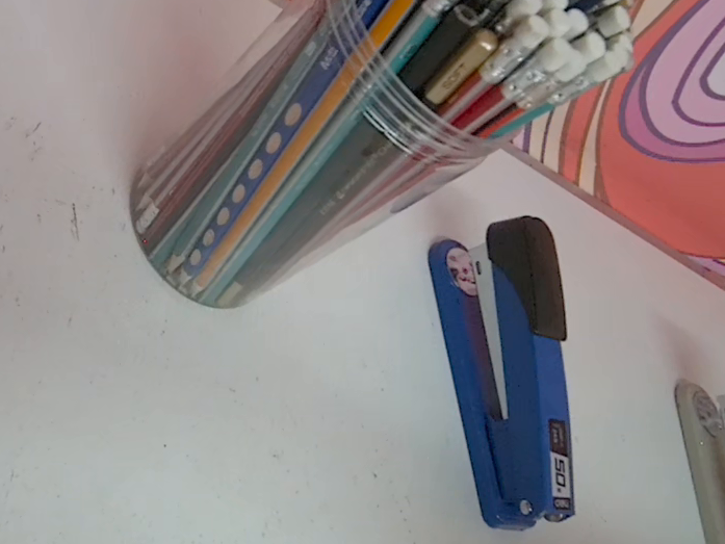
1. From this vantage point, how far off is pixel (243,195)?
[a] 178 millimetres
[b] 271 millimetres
[b] 271 millimetres
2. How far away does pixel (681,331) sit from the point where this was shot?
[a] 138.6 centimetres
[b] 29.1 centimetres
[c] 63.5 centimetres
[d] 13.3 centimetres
[c] 63.5 centimetres
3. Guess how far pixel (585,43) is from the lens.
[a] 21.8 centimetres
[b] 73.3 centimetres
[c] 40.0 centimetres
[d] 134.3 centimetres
[a] 21.8 centimetres
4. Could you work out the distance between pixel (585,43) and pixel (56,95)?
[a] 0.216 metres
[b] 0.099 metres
[a] 0.216 metres
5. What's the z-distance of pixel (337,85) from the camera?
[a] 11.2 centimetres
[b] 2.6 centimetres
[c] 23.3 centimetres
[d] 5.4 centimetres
[c] 23.3 centimetres
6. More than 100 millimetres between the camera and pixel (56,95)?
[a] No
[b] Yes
[b] Yes
